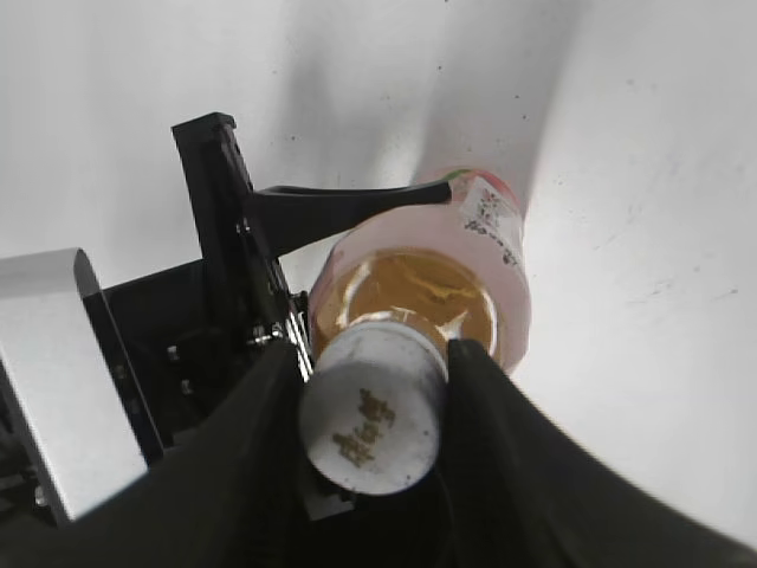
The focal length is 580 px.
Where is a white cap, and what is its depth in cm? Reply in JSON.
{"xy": [371, 402], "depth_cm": 10.2}
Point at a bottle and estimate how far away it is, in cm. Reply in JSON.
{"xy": [421, 277], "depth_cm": 13.7}
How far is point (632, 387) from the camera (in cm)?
31.1
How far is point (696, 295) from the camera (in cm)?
29.0
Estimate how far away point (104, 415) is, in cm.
13.7
